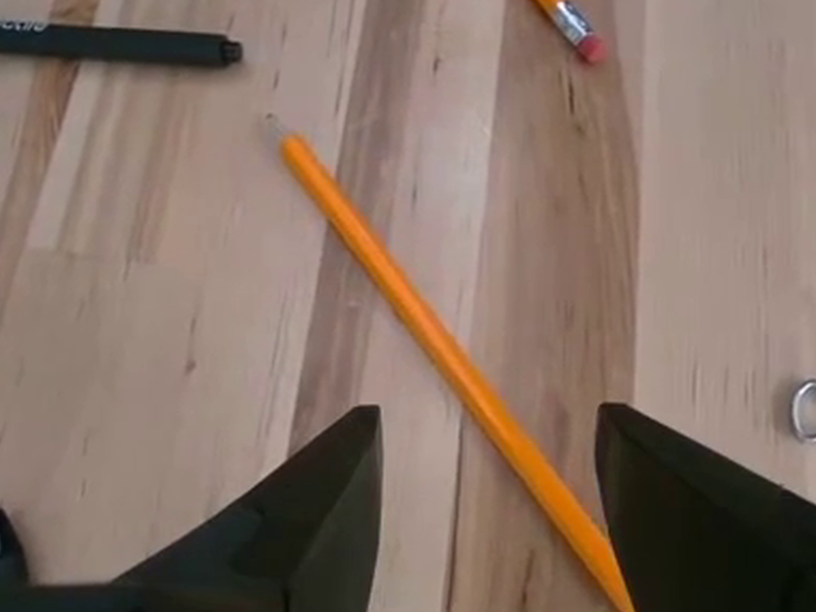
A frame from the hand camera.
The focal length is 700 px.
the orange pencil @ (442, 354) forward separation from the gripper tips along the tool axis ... 0.07 meters
